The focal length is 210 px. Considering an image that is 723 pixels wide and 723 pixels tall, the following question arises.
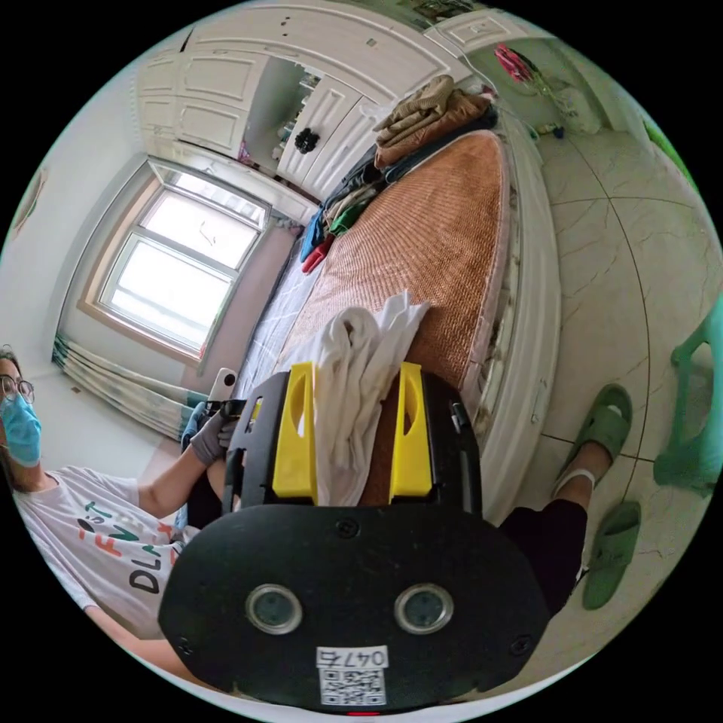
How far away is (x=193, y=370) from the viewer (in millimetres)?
1632

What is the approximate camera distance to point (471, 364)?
0.153 meters

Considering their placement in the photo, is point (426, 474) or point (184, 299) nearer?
point (426, 474)

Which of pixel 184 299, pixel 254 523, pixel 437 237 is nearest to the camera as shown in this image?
pixel 254 523

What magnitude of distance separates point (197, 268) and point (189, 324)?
2.114ft

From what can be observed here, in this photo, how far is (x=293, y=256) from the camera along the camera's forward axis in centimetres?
195.4

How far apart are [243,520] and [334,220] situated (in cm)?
89.2

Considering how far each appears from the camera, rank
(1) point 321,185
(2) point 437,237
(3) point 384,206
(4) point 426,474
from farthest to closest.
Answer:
(1) point 321,185 > (3) point 384,206 > (2) point 437,237 > (4) point 426,474

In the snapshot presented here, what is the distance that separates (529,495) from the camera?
1.229 feet

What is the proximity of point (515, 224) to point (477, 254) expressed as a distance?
3.12 inches

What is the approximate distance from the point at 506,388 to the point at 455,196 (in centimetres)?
28.5

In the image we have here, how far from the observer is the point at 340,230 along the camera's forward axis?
0.674m

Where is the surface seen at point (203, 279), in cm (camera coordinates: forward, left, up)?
(183.2, 177.2, 97.0)

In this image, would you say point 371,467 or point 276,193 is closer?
point 371,467

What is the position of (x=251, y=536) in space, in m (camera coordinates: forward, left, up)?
(0.040, 0.029, -0.044)

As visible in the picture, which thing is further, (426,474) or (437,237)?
(437,237)

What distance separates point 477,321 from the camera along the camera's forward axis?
15.8 centimetres

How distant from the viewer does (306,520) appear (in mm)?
46

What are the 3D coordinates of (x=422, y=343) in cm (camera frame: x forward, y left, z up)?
(19.6, -5.6, 2.3)

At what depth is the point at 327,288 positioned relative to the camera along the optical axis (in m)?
0.558

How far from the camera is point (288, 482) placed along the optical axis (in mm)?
61

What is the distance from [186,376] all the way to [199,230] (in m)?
1.653

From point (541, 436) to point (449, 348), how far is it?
1.596ft
